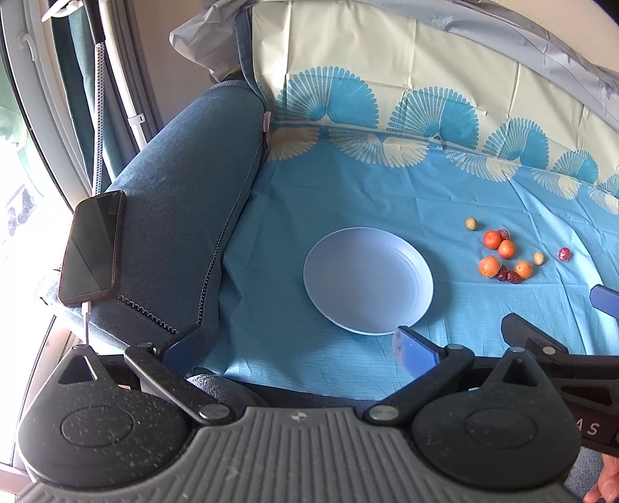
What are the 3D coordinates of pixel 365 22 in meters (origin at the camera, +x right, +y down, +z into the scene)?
(0.151, -0.563, 0.503)

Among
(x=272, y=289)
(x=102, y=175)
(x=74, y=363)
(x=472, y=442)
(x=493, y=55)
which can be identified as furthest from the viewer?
(x=102, y=175)

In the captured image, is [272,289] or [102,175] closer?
[272,289]

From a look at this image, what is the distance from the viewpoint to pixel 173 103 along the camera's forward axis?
0.87 meters

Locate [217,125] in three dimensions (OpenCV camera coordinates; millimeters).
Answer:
(-162, -257, 497)

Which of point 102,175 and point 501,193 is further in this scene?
point 102,175

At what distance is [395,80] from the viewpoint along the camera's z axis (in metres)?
0.59

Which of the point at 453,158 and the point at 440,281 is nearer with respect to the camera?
the point at 440,281

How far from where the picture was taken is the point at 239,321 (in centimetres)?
37.5

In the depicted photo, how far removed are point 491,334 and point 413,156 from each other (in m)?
0.48

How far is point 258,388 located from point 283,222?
0.981 feet

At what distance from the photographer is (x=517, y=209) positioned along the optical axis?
1.786ft

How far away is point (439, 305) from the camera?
40.4cm

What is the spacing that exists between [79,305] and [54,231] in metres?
0.92

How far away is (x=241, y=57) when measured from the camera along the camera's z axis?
58.5 cm

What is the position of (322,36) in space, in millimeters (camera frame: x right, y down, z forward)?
(50, -533, 540)

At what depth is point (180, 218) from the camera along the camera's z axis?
353 millimetres

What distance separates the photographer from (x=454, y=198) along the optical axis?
56.6 centimetres

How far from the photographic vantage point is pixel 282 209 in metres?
0.54

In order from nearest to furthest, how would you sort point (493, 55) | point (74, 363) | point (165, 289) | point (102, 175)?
point (74, 363) < point (165, 289) < point (493, 55) < point (102, 175)

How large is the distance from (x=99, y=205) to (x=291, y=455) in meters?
0.37

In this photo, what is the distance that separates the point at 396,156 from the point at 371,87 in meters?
0.19

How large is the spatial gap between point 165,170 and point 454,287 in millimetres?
484
